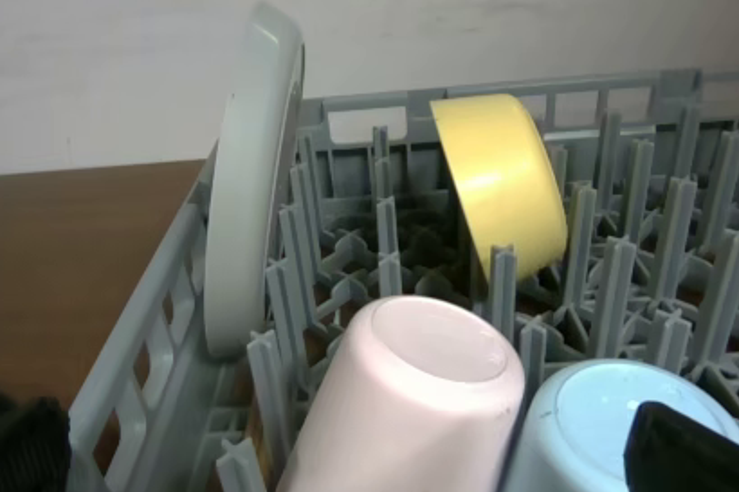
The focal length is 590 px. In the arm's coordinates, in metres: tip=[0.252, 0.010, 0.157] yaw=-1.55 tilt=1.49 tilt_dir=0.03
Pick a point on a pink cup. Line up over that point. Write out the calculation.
Pink cup: pixel (402, 397)
Going straight down, the gripper lands: below the picture
Error right in the picture ≈ 0.011 m
Error up in the picture ≈ 0.059 m
Picture right, in the arm's axes = (cos(yaw), sin(yaw)) = (cos(-1.55), sin(-1.55)) = (0.021, -1.000)
Picture up, in the arm's axes = (-sin(yaw), cos(yaw)) = (1.000, 0.021)
Move = error right · picture right + error up · picture up = 0.011 · (0.021, -1.000) + 0.059 · (1.000, 0.021) = (0.059, -0.010) m
New position = tip + move = (0.252, 0.010) + (0.059, -0.010) = (0.311, 0.000) m
Length of the move = √(0.059² + (-0.010)²) = 0.060 m
Already lined up (within 0.02 m)? 0.060 ≥ 0.02, so no
